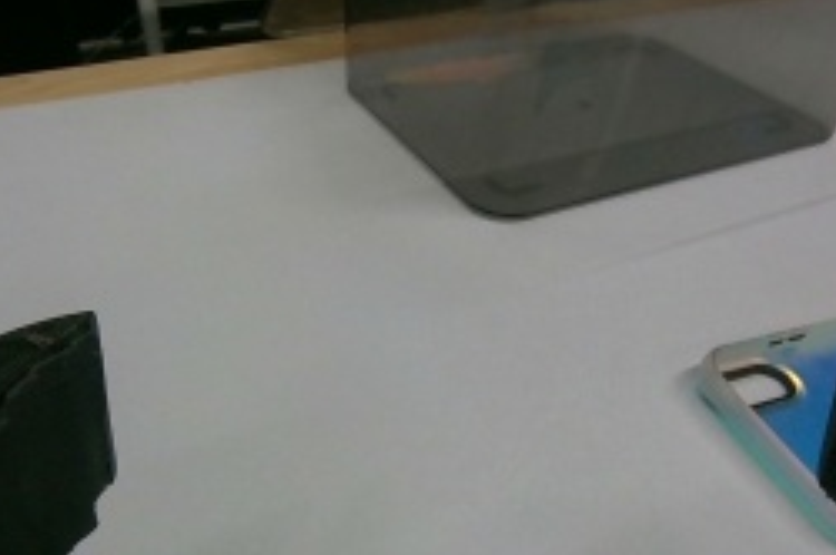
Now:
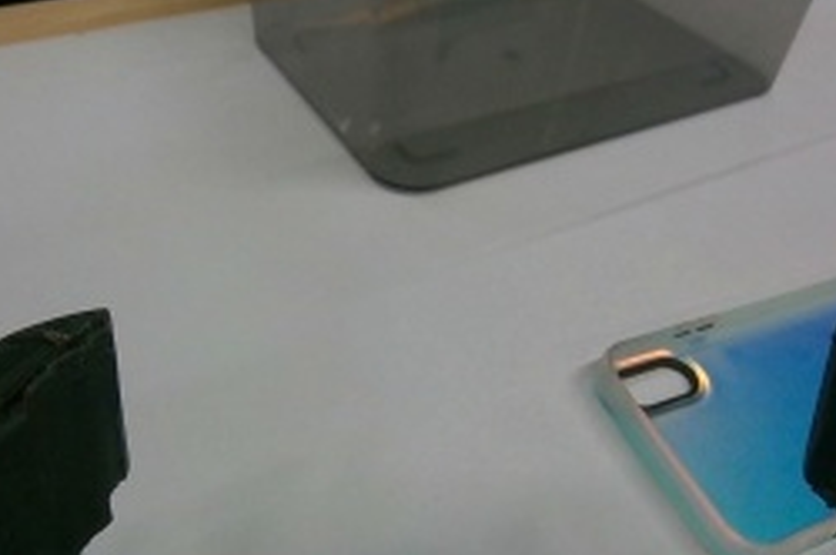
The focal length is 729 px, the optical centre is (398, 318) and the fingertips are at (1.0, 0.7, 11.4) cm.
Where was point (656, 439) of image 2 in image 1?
[765, 431]
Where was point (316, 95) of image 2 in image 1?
[409, 135]
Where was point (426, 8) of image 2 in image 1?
[512, 62]
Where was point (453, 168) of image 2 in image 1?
[544, 198]
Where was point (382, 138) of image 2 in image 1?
[476, 172]
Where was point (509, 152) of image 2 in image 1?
[596, 185]
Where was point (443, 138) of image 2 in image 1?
[532, 173]
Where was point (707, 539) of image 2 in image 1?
[822, 523]
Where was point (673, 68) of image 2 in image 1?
[739, 118]
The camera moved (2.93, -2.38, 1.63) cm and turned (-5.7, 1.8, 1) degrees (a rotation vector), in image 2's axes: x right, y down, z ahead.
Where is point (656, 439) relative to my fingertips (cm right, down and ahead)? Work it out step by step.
Match in image 1: (765, 431)
Lens distortion: small
Without the rotation = (765, 431) rotated by (5.7, -1.8, -1) degrees = (735, 350)
Disparity in y = 350 − 439 = -89 px
Pixels from centre = 350 − 318 = 32 px
Depth = (focal length × move down − pixels from centre × move ahead) ÷ disparity = (729 × (-2.38) − 32 × 1.63) ÷ (-89) = (-1735.02 − 52.16) ÷ (-89) = -1787.18 ÷ (-89) = 20.1 cm
Right of the camera = (x − centre x) × depth ÷ focal length = (656 − 398) × 20.1 ÷ 729 = 7.1 cm
Down from the camera = (y − centre y) × depth ÷ focal length = (439 − 318) × 20.1 ÷ 729 = 3.3 cm
From the fingertips = (right, down, depth) − fingertips = (7.1, 3.3, 20.1) − (1.0, 0.7, 11.4) = (6.1, 2.6, 8.7) cm
Between the fingers? no
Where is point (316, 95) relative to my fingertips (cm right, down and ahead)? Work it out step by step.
Match in image 1: (409, 135)
Lens distortion: small
Without the rotation = (409, 135) rotated by (5.7, -1.8, -1) degrees = (382, 56)
Disparity in x = 382 − 316 = 66 px
Pixels from centre = 382 − 398 = -16 px
Depth = (focal length × move right − pixels from centre × move ahead) ÷ disparity = (729 × 2.93 − (-16) × 1.63) ÷ 66 = (2135.97 − (-26.08)) ÷ 66 = 2162.05 ÷ 66 = 32.8 cm
Right of the camera = (x − centre x) × depth ÷ focal length = (316 − 398) × 32.8 ÷ 729 = -3.7 cm
Down from the camera = (y − centre y) × depth ÷ focal length = (95 − 318) × 32.8 ÷ 729 = -10.0 cm
From the fingertips = (right, down, depth) − fingertips = (-3.7, -10.0, 32.8) − (1.0, 0.7, 11.4) = (-4.7, -10.7, 21.4) cm
Between the fingers? no
